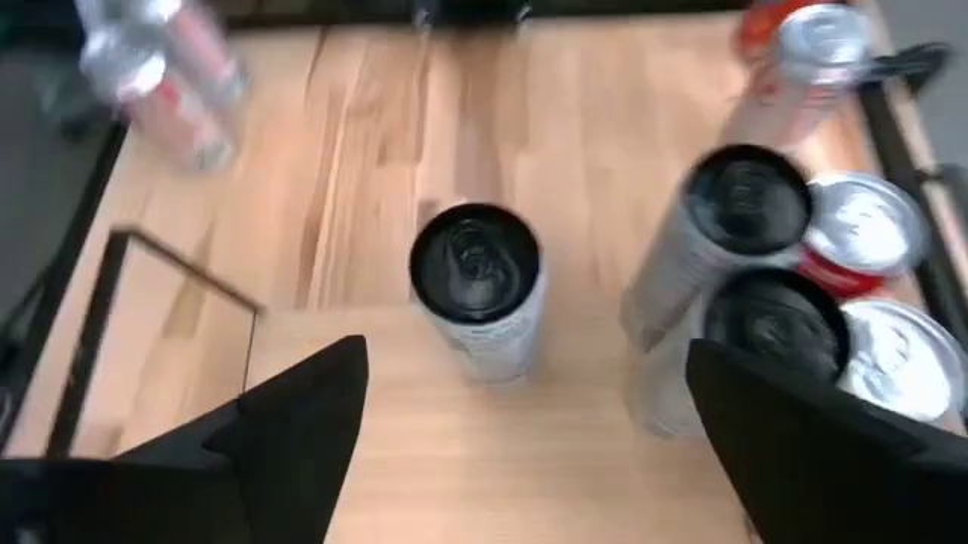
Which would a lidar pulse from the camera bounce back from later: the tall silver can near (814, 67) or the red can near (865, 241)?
The tall silver can.
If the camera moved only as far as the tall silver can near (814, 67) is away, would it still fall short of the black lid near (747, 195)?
No.
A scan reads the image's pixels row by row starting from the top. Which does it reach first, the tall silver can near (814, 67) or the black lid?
The tall silver can.
